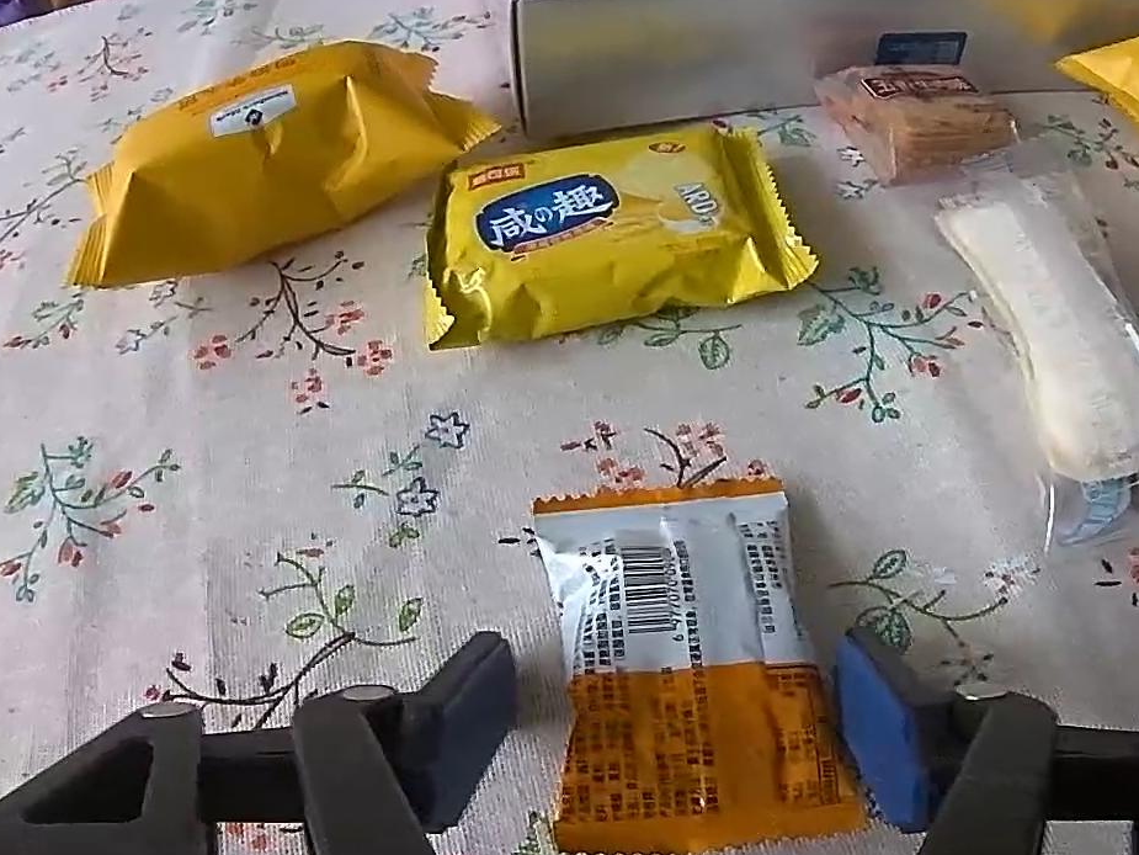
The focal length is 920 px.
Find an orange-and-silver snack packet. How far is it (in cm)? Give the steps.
Pixel: (692, 667)
Opposite edges: (566, 681), (815, 658)
Size in the image = √((815 − 566)² + (681 − 658)²) = 250 px
Physical size ≈ 4.3 cm
Distance = focal length × physical size / size in the image = 920 × 4.3 / 250 = 15.8 cm
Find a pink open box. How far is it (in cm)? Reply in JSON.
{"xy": [852, 8], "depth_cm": 24.6}
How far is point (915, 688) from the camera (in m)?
0.115
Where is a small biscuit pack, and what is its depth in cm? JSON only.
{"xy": [914, 118], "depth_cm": 23.5}
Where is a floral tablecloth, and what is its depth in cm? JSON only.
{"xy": [64, 445], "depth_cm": 19.2}
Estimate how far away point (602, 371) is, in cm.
20.8
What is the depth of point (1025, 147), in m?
0.256
